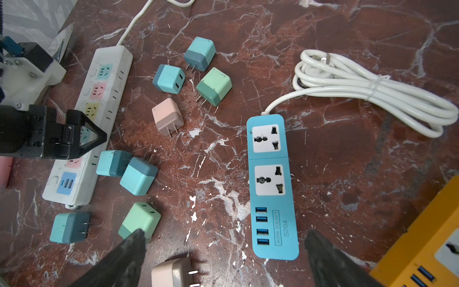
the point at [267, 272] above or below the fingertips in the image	below
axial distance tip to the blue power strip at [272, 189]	0.09m
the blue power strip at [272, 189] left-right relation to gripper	right
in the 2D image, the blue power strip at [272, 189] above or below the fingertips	above
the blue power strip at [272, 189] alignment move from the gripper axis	0.06m right, 0.04m down
